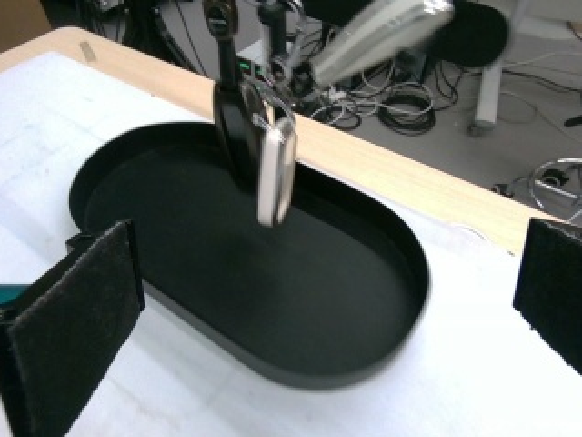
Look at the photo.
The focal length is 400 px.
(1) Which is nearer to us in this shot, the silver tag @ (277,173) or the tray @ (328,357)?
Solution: The silver tag.
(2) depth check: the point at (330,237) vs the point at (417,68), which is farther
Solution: The point at (417,68).
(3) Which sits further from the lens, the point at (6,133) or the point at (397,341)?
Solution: The point at (6,133).
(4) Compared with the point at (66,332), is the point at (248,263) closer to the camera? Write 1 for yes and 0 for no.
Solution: 0
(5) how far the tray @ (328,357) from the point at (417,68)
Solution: 154.2 centimeters.
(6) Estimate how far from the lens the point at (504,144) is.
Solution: 138.4 centimeters.
